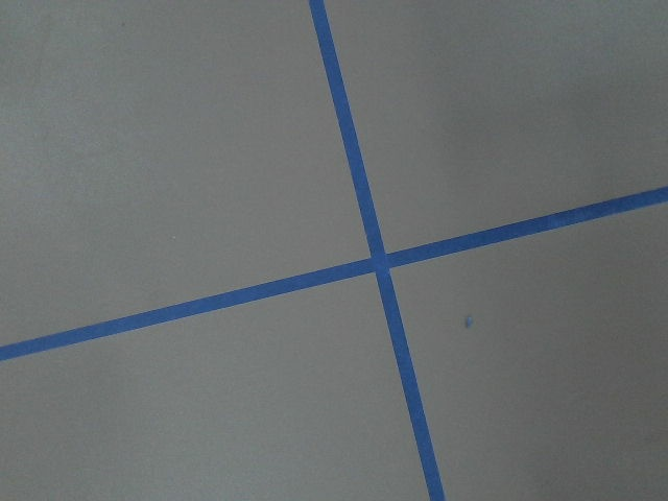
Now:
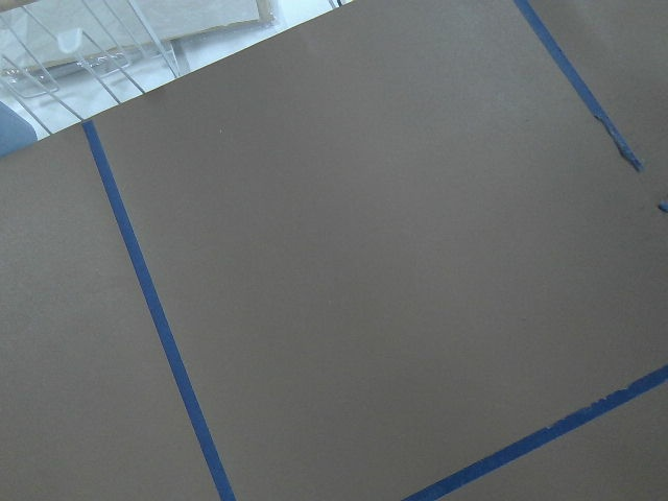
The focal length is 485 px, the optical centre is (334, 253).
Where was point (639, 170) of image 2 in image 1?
out of view
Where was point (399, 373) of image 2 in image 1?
[571, 93]
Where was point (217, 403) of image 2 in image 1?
[362, 84]
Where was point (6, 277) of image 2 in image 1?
out of view
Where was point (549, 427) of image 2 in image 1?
out of view
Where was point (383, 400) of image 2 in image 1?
[547, 118]
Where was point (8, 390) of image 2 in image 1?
[133, 27]
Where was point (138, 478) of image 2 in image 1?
[264, 144]
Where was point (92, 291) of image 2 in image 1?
out of view
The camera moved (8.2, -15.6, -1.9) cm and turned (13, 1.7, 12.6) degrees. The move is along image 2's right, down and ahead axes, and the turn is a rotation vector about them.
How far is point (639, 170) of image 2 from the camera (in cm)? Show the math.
Match in image 1: out of view, so can't triangulate
Estimated depth ≈ 39.8 cm
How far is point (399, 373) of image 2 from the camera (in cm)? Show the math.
Match in image 1: (571, 93)
Lens distortion: small
Without the rotation = (571, 93) rotated by (-13, -1.7, -12.6) degrees = (515, 167)
Disparity in y = 167 - 373 = -206 px
Pixels from centre = 167 - 253 = -86 px
Depth = (focal length × move down - pixels from centre × move ahead) / disparity = (485 × (-15.6) - (-86) × (-1.9)) / (-206) = (-7566 - 163.4) / (-206) = -7729.4 / (-206) = 37.5 cm
